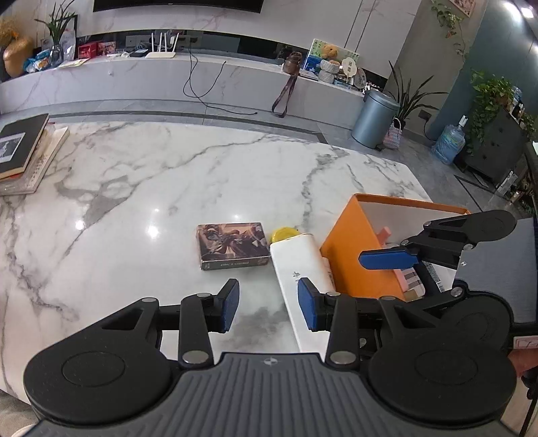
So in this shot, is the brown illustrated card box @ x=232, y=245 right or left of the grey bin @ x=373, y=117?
Left.
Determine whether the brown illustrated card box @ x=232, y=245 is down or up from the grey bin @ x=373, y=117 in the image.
Down.
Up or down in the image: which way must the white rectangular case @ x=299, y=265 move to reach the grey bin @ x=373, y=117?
Up.
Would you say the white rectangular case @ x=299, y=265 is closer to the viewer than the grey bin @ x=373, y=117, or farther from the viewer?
Closer.
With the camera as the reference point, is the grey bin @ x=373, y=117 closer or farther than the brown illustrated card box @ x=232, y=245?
Farther.
